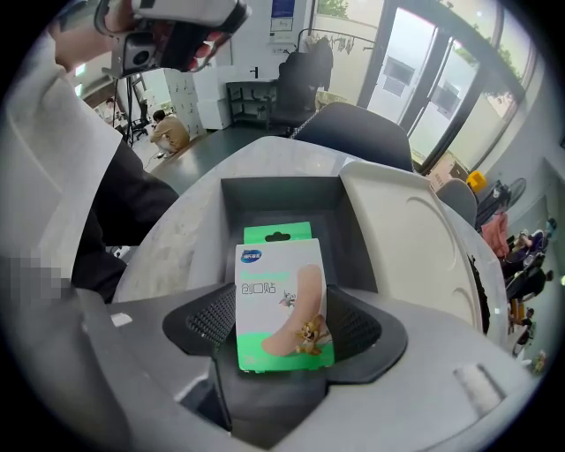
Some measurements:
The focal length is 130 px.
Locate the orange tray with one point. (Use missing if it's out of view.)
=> missing
Locate the dark grey rectangular container with one point. (Use missing if it's out of view.)
=> (283, 195)
Identify whichever of the spot at pixel (302, 129) and the small green-and-white cardboard package lies farther from the camera. Tell me briefly. (Use missing if it's out of view.)
=> The more distant is the spot at pixel (302, 129).
How far off is the spot at pixel (326, 305) from whoever took this picture (cm)? Tell me briefly.
=> I'd say 8.8 cm.
I need to know: is the spot at pixel (404, 252) over 3 cm from the camera? Reply YES or NO.
=> YES
